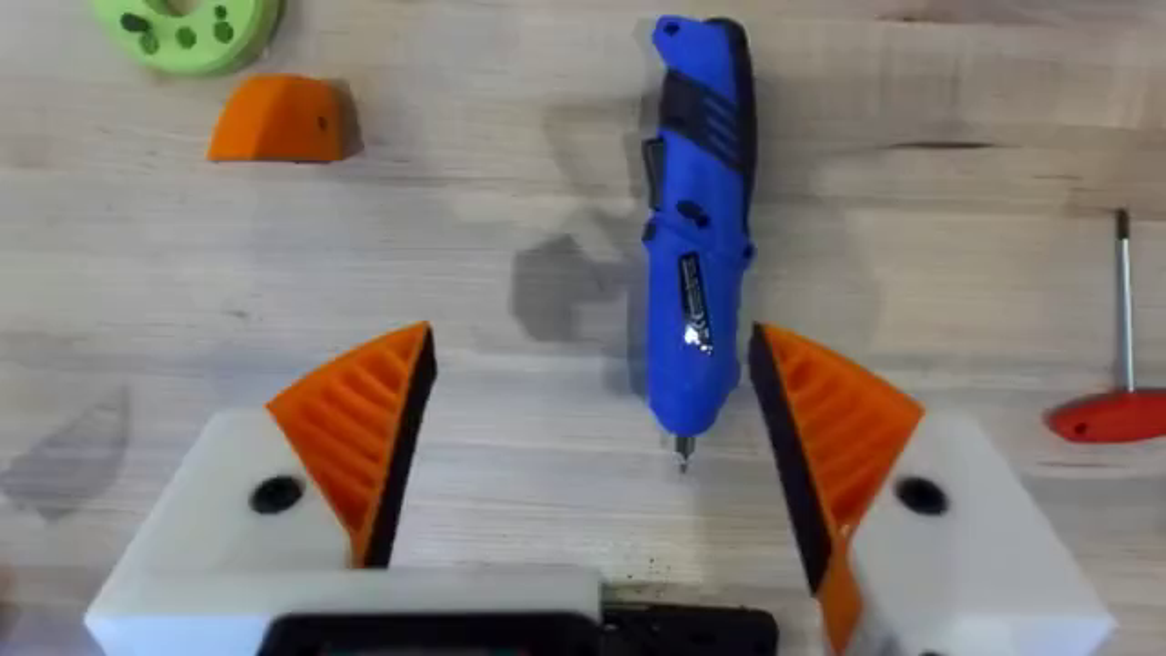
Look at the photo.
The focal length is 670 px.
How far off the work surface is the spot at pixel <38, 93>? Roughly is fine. 0 in
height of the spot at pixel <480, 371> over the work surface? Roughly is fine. 0 in
